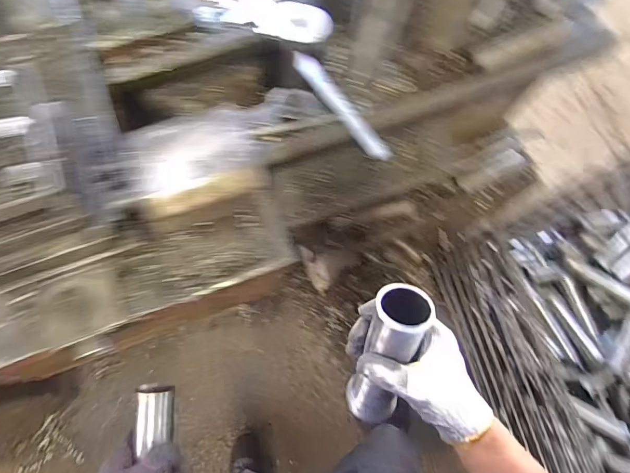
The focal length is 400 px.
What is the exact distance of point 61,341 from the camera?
465 millimetres

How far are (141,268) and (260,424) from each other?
0.957 metres

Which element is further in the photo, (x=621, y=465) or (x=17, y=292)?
(x=621, y=465)

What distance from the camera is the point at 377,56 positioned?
60.3cm

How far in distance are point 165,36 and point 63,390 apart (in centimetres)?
111.6

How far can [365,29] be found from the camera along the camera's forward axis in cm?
56.7

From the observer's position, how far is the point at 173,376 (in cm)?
126.8

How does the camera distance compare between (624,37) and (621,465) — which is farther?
(624,37)

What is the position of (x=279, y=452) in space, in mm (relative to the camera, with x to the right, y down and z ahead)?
(-117, 671, 1234)

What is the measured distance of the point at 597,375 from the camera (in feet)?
3.759

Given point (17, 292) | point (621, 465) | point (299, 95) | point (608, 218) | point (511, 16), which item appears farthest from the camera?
point (608, 218)

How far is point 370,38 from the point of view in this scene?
0.580 metres

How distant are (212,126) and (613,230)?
1.203m

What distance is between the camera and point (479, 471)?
1.300 feet

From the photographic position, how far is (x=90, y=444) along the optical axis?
1196mm

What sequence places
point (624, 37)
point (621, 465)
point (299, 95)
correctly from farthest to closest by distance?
point (624, 37)
point (621, 465)
point (299, 95)

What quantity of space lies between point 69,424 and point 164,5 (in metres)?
1.230

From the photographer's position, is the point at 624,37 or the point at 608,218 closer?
the point at 608,218

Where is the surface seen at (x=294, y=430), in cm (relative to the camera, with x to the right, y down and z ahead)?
(-7.1, 61.0, 125.2)

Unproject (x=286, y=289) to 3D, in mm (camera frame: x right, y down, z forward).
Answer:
(-104, 184, 1389)

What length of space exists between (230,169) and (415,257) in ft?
3.323

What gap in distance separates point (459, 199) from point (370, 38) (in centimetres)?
46.3

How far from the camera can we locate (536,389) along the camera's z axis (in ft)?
3.336
